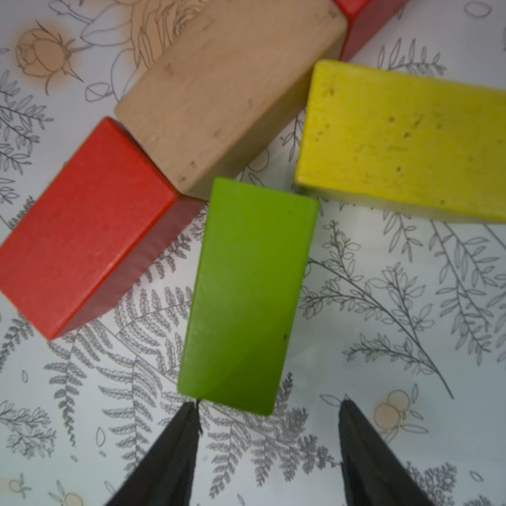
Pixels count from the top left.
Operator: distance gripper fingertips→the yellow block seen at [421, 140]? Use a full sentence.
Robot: The gap from the gripper tips to the yellow block seen at [421, 140] is around 9.0 centimetres.
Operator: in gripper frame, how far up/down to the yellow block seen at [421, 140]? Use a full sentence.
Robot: The up/down move of the end effector in its own frame that lines it up with the yellow block seen at [421, 140] is 8.0 centimetres up.
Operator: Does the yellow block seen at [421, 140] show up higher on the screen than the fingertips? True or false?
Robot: True.
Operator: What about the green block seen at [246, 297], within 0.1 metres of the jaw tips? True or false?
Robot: true
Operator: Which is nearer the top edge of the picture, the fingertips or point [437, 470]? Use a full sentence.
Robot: The fingertips are nearer the top of the picture than point [437, 470].
